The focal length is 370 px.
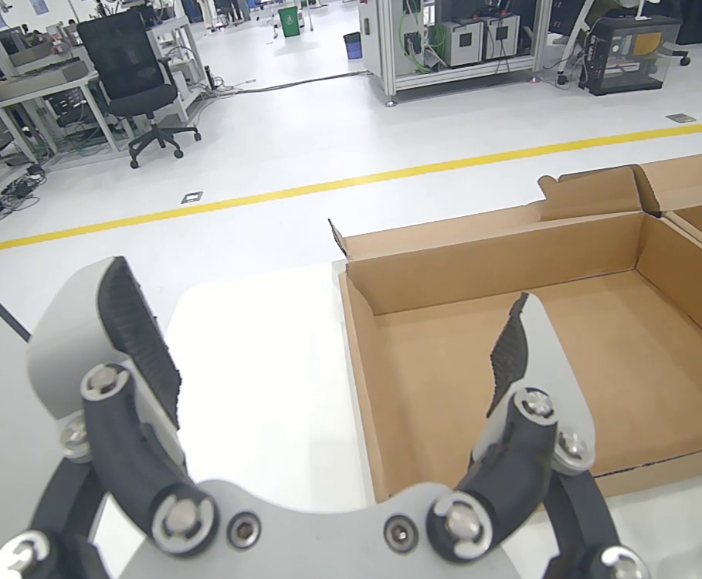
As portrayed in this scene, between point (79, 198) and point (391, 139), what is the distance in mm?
2247

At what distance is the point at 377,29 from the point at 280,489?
3196 mm

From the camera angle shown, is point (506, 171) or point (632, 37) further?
point (632, 37)

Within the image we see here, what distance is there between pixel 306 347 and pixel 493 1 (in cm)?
417.3

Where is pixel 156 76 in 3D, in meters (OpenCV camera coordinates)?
(-1.524, -1.672, 2.675)

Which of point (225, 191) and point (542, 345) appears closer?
point (542, 345)

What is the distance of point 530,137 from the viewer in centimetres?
220.0

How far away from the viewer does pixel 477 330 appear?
37.7cm

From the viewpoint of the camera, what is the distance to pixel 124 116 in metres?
2.574

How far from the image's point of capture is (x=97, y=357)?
8.3 cm

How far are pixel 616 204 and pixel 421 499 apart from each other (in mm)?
456

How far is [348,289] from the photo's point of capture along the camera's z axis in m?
0.350

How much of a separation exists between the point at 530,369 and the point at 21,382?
63.7cm

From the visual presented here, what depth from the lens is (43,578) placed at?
0.183 feet

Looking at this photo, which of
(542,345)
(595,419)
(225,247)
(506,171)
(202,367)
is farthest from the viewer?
(506,171)

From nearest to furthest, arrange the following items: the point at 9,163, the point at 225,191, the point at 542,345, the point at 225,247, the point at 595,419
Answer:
1. the point at 542,345
2. the point at 595,419
3. the point at 225,247
4. the point at 225,191
5. the point at 9,163

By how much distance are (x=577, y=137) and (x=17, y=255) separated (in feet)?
11.064

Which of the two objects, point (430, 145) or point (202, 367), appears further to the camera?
point (430, 145)

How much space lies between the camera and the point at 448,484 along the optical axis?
0.275 meters

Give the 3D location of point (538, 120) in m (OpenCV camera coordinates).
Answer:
(1.193, -1.071, 2.355)

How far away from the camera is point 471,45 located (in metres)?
2.748

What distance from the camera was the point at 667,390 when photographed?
30.7cm

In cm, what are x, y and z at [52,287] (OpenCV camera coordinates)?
(-150.5, -0.6, 171.7)
